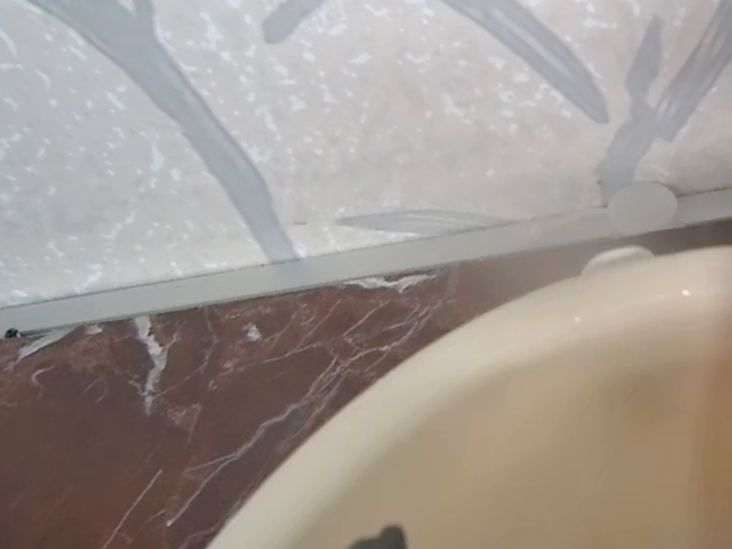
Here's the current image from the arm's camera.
(1) What's the range from the camera to the surface at [512, 162]? Tell me briefly.
Solution: Maybe 16.2 inches.
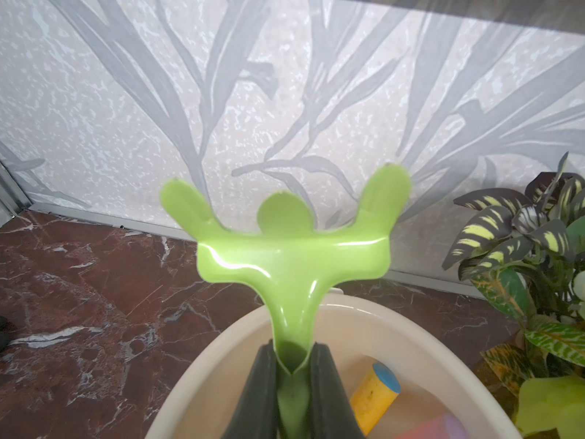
(2) What's the range from the camera to the yellow handle at [374, 394]? Tell me briefly.
Solution: Maybe 7.4 inches.
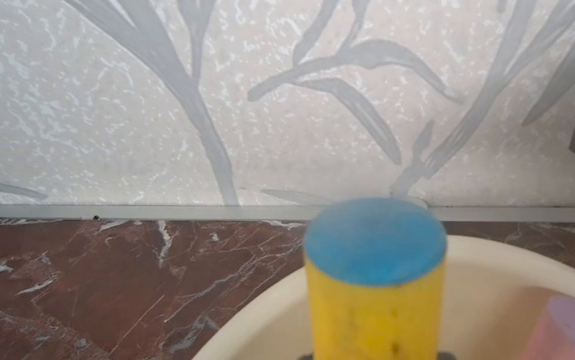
(3) What's the range from the camera to the surface at [524, 22]? Tell me briefly.
Solution: Maybe 11.8 inches.
